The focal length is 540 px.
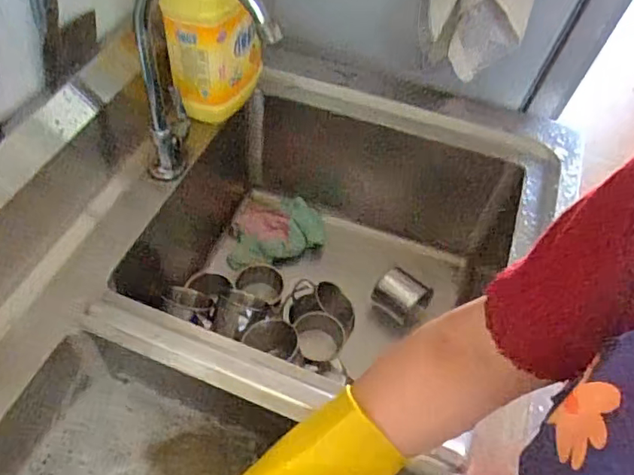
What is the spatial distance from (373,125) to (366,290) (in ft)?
0.884

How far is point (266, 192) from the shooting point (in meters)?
1.039

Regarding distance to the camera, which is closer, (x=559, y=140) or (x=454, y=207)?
(x=559, y=140)

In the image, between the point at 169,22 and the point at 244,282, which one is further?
the point at 244,282

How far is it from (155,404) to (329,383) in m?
0.231

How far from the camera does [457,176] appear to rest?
0.844m

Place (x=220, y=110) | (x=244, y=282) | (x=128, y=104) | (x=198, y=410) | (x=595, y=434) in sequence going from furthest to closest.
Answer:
(x=244, y=282)
(x=220, y=110)
(x=128, y=104)
(x=198, y=410)
(x=595, y=434)

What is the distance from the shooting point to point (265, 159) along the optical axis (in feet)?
3.316

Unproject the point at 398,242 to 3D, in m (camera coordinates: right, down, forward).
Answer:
(0.144, 0.009, 0.983)

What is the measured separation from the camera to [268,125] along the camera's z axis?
938 millimetres

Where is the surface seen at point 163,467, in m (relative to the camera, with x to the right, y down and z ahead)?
(-0.173, 0.259, 0.595)

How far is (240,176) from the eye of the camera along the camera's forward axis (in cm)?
102.1

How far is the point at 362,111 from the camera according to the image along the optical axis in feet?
2.754

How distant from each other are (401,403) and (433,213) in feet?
1.779

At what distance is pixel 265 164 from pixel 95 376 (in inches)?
20.55

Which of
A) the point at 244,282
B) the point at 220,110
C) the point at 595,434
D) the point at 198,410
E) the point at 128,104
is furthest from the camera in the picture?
the point at 244,282

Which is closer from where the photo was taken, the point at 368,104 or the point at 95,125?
the point at 95,125

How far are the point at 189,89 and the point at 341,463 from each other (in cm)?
52.8

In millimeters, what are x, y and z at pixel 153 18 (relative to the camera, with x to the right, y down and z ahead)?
(-212, -283, 677)

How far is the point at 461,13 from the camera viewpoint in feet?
2.530

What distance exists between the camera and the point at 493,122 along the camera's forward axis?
2.674 feet

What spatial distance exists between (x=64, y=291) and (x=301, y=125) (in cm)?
46.0

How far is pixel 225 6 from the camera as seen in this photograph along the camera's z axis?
0.666m
